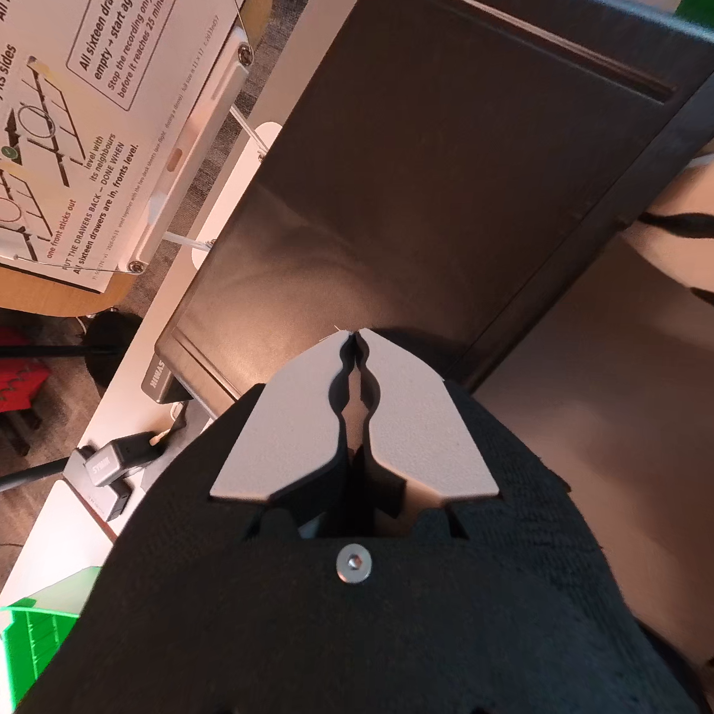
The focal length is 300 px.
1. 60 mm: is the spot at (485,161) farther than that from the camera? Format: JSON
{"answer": true}
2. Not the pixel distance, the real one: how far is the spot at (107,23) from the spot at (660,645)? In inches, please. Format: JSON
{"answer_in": 25.6}
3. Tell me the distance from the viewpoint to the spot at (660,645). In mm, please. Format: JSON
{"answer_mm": 278}
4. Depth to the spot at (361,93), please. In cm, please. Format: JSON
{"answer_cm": 14.4}
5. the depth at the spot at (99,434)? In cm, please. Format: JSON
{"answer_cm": 51.7}
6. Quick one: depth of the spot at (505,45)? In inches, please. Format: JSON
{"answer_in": 4.9}
